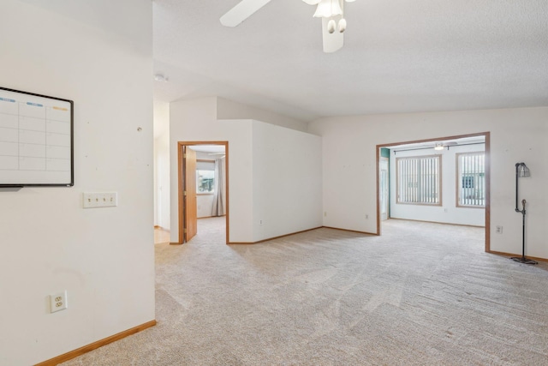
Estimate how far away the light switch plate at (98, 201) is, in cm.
183.1
